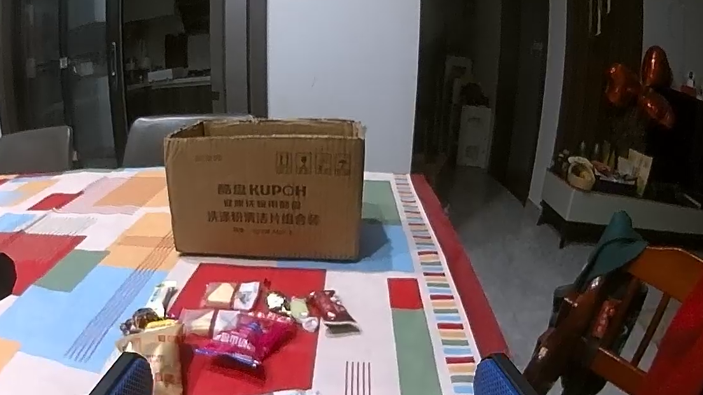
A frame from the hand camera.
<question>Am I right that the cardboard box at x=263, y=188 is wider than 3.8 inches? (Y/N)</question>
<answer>Y.</answer>
